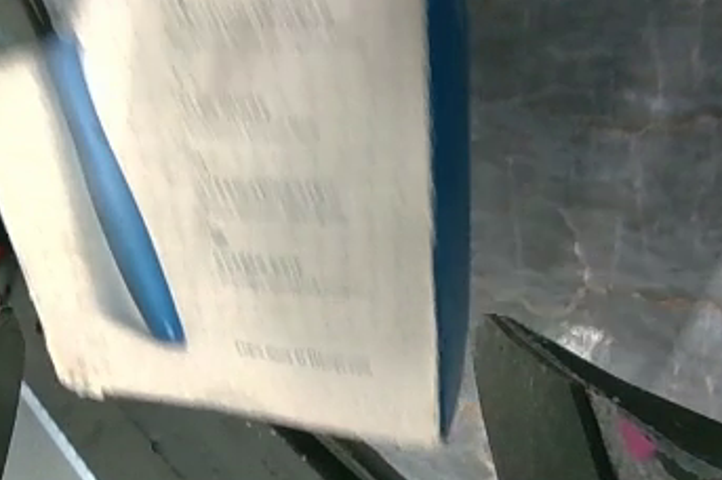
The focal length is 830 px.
[request] How far left/right must the TCP travel to sit in line with the pack at (222,28)?
[reply] That's 0.2 in left.
[request] Quick check: fingertips to the pack at (222,28), along the approach axis, how far?
[reply] Close to 2.1 in.
